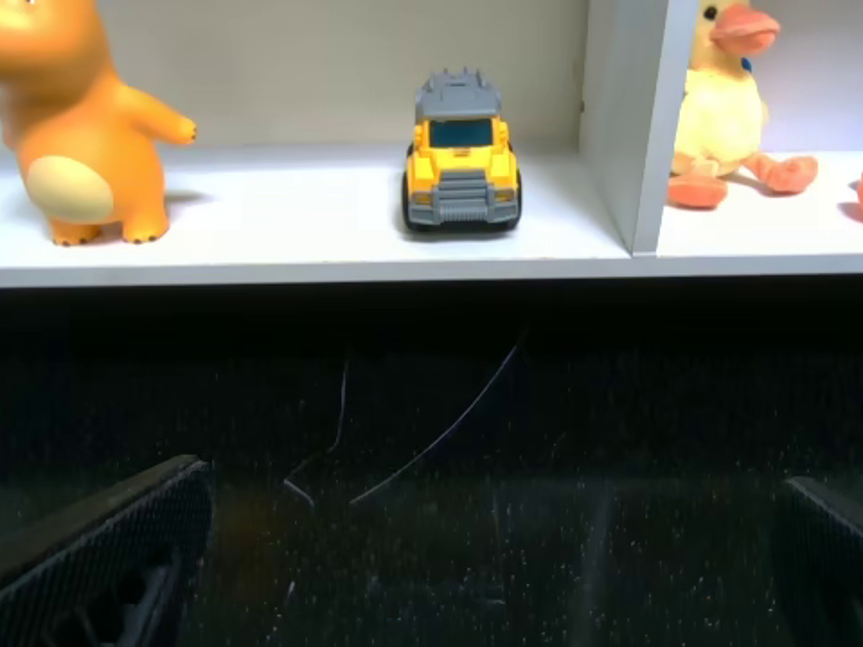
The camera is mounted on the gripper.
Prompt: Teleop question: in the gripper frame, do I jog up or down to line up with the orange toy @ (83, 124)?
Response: To aim directly at the orange toy @ (83, 124), the end effector must shift, in its own frame, up.

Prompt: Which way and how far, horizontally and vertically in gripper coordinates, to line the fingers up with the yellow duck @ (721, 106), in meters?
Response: It's 0.133 m to the right and 0.037 m up in the gripper's frame.

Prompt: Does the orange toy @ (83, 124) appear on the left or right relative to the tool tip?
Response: left

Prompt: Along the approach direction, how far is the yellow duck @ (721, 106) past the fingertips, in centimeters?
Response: 29.7 cm more.

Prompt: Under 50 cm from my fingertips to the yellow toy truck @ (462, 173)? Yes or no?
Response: yes

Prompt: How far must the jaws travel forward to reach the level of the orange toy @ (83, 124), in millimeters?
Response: Looks like 213 mm.

